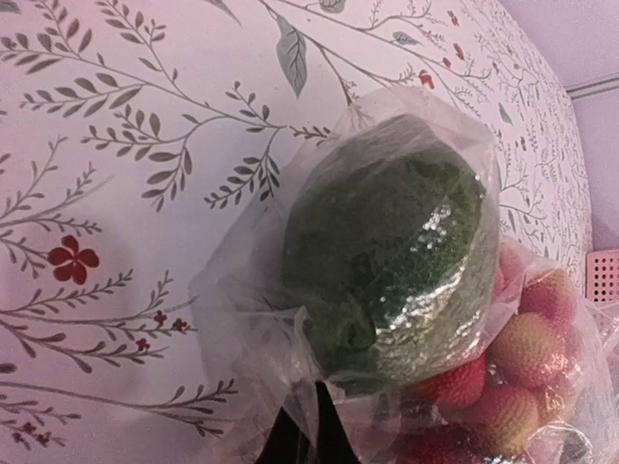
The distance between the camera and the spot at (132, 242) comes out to 8.9 cm.
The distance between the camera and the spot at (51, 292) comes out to 7.4 cm.
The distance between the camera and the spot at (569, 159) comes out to 42.6 cm.
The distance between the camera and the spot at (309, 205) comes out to 8.4 cm.
